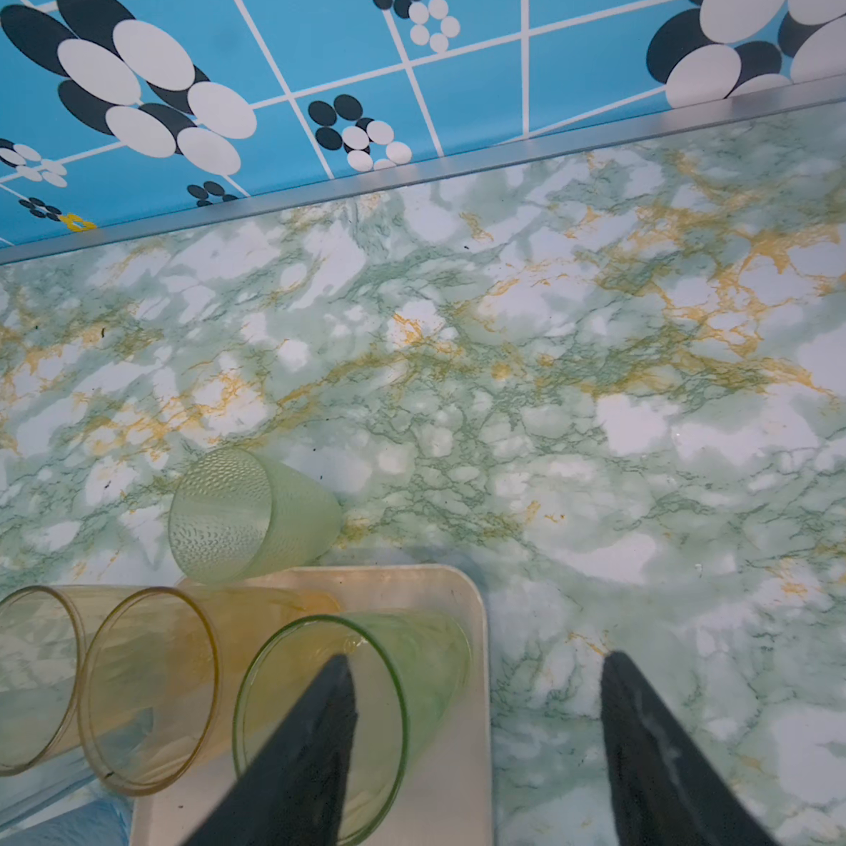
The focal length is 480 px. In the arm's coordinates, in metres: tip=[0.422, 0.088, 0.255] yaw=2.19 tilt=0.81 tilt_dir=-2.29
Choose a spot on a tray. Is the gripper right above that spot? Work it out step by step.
Tray: at (444, 805)
Spot straight below the gripper: (553, 610)
Gap right in the picture ≈ -0.075 m
Gap up in the picture ≈ -0.110 m
Picture right, in the arm's axes = (cos(yaw), sin(yaw)) = (cos(2.19), sin(2.19)) = (-0.580, 0.814)
Picture up, in the arm's axes = (-sin(yaw), cos(yaw)) = (-0.814, -0.580)
Move = gap right × picture right + gap up × picture up = -0.075 × (-0.580, 0.814) + (-0.110) × (-0.814, -0.580) = (0.133, 0.003) m
New position = tip + move = (0.422, 0.088) + (0.133, 0.003) = (0.555, 0.091) m
Distance to move = √(0.133² + 0.003²) = 0.133 m
Lined up (within 0.02 m)? 0.133 ≥ 0.02, so no
